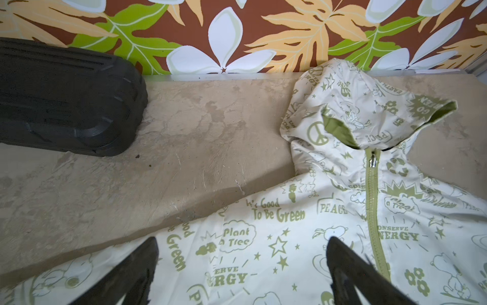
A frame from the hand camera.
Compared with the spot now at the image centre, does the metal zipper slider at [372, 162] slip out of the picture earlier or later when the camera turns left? Earlier.
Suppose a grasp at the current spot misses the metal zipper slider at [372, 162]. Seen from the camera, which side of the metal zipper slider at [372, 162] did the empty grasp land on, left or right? Left.
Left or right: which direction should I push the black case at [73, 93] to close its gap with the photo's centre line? Right.
